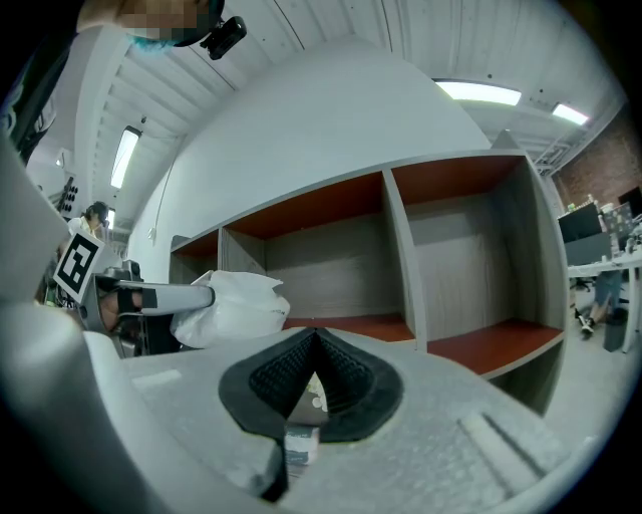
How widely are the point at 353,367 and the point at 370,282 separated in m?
0.237

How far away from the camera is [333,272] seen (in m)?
0.316

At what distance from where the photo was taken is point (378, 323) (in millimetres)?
215

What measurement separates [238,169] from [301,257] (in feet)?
1.474

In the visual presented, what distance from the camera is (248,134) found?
1.686ft

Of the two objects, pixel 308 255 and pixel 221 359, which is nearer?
pixel 221 359

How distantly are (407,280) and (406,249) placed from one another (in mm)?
36

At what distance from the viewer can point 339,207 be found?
264 mm

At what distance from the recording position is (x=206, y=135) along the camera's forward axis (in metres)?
0.740

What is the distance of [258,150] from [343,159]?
1.117 ft

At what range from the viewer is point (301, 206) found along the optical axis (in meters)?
0.244

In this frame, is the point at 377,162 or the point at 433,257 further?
the point at 377,162

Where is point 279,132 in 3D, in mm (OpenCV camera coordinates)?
(-150, -435, 439)

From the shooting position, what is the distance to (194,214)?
1.872 feet

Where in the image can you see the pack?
(236,304)

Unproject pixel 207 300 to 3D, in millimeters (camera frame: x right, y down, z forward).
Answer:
(-126, 50, 140)

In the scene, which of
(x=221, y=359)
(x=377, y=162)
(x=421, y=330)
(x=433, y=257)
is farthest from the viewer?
(x=377, y=162)

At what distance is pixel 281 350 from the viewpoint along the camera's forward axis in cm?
6.9
